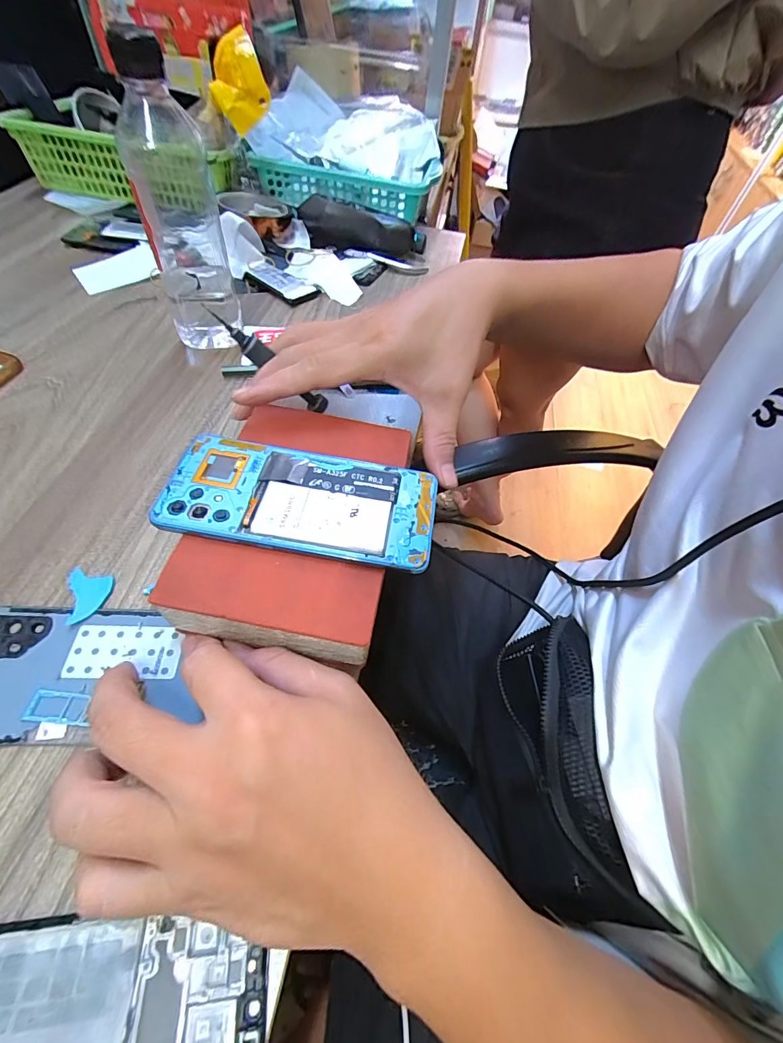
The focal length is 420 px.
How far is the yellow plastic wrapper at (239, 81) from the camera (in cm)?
44.0
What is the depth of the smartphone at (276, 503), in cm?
25.3
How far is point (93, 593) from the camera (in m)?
0.251
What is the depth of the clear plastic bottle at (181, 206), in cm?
34.1
